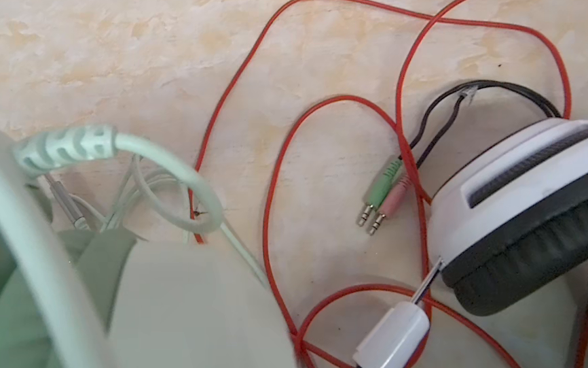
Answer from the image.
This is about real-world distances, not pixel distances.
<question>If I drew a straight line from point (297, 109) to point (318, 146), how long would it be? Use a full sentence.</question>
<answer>The real-world distance between point (297, 109) and point (318, 146) is approximately 3.3 centimetres.</answer>
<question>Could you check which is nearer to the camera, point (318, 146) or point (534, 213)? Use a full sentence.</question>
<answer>From the camera's viewpoint, the closer of point (318, 146) and point (534, 213) is point (534, 213).</answer>
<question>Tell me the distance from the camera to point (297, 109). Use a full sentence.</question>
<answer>From where the picture was taken, point (297, 109) is about 34.1 centimetres away.</answer>
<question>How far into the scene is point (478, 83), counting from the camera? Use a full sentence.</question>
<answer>Along the camera's viewing axis, point (478, 83) is 33.1 centimetres out.</answer>
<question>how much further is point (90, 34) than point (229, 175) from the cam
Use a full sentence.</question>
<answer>The difference in camera distance, point (90, 34) minus point (229, 175), is 6.8 centimetres.</answer>
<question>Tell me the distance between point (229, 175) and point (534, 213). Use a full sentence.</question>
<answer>The distance of point (229, 175) from point (534, 213) is about 17.7 centimetres.</answer>
